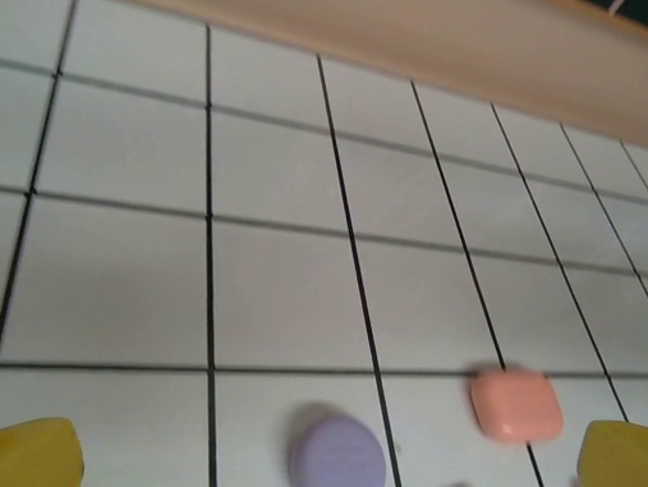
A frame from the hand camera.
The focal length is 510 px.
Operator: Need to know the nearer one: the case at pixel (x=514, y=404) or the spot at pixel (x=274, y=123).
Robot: case at pixel (x=514, y=404)
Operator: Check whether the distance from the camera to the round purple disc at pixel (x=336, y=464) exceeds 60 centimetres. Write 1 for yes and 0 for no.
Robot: 0
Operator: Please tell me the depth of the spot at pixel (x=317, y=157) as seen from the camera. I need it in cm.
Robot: 38.8
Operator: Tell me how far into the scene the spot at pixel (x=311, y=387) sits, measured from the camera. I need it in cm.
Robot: 28.0
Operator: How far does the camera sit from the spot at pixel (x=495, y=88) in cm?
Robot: 55.5
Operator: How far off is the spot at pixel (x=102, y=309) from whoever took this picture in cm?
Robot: 26.0
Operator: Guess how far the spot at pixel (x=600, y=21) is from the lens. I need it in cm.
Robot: 51.0
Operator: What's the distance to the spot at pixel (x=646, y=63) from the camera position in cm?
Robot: 56.2
